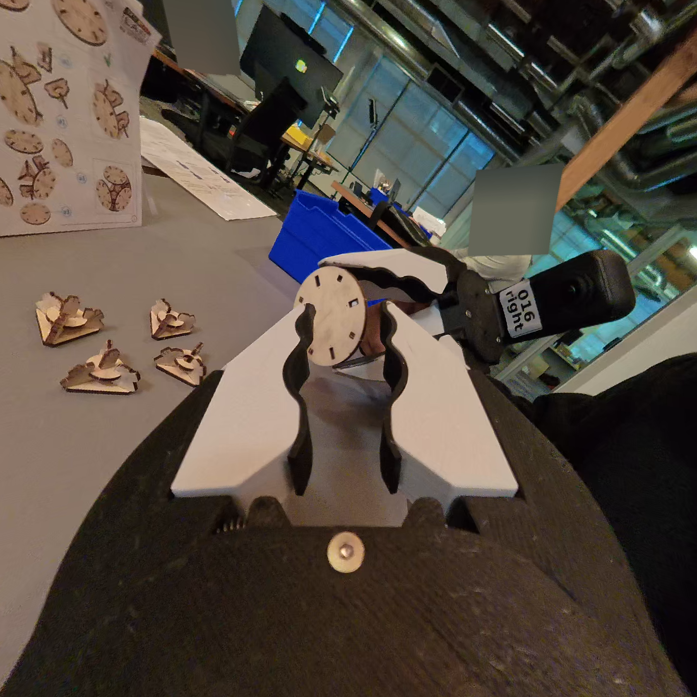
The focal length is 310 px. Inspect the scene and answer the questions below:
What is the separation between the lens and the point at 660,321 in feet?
7.86

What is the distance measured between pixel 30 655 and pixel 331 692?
42 millimetres

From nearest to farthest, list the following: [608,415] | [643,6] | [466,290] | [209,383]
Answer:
1. [209,383]
2. [466,290]
3. [608,415]
4. [643,6]

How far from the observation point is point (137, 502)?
6.2 cm

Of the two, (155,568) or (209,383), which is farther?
(209,383)

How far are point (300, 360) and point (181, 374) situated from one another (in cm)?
14.0

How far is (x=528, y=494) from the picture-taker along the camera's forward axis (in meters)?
0.06

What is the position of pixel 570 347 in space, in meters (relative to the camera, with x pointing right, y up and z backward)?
(3.290, 0.015, -4.613)

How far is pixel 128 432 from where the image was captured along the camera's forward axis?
0.16 metres

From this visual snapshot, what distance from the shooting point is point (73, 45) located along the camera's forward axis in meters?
0.20

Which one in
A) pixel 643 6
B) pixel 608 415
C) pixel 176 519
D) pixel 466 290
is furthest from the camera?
pixel 643 6

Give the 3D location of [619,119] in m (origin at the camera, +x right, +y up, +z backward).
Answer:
(1.898, 1.609, -2.128)

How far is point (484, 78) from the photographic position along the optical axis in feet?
12.70

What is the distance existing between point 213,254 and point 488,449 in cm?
36.8

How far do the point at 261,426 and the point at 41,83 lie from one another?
0.28m

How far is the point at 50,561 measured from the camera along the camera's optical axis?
116mm

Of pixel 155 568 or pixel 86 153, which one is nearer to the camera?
pixel 155 568

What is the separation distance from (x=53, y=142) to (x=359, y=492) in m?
0.33

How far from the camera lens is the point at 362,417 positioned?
308 mm

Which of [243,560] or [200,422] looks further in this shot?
[200,422]

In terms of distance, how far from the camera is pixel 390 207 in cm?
155.0

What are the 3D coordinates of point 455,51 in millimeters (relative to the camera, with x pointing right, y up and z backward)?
(1339, 3738, -3814)

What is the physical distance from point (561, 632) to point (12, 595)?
0.16 metres
